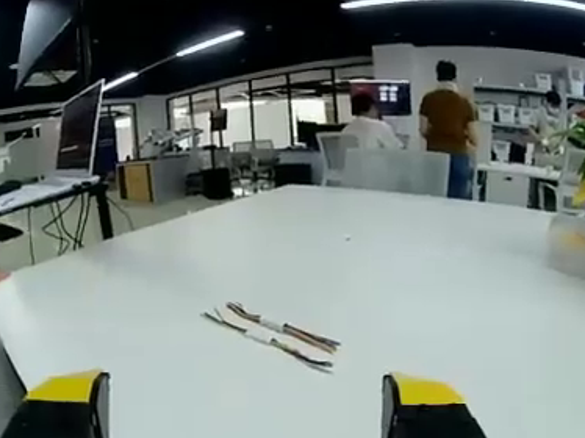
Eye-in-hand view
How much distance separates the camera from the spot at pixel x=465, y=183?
7.4 ft.
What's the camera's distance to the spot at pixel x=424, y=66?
16.3 ft.
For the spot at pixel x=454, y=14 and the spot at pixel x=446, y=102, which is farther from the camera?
The spot at pixel x=454, y=14.
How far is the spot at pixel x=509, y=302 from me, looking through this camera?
1.3 ft.
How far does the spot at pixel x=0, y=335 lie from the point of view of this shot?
0.9 ft.
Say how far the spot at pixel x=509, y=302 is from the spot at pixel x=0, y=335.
2.3 ft.
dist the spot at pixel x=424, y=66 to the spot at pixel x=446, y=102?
11.5 ft.
